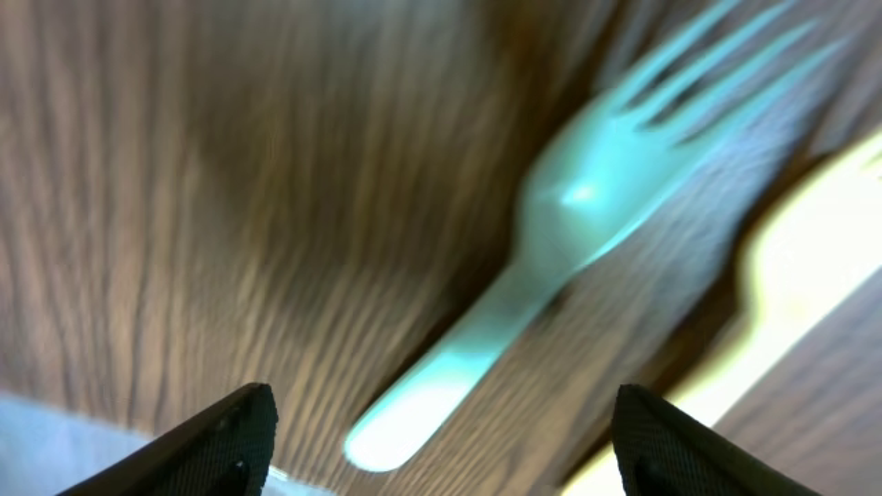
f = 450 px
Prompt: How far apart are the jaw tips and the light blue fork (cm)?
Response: 6.3 cm

